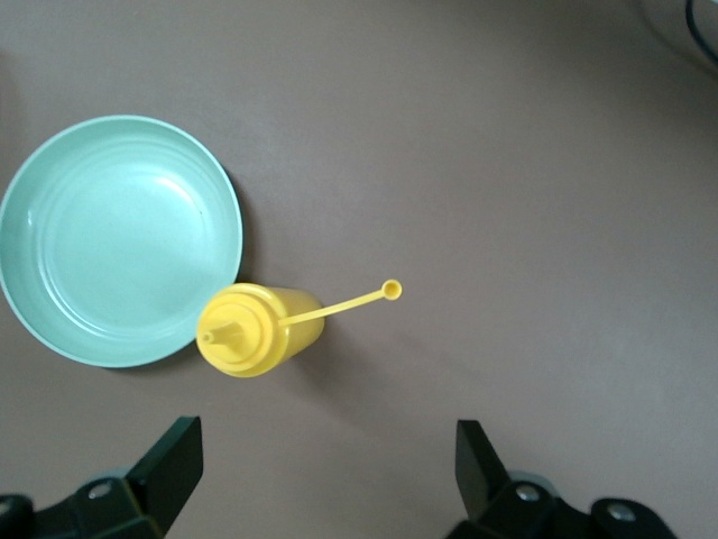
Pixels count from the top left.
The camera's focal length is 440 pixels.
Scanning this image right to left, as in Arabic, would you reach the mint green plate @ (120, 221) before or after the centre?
after
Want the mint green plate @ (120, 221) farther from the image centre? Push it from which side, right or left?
right
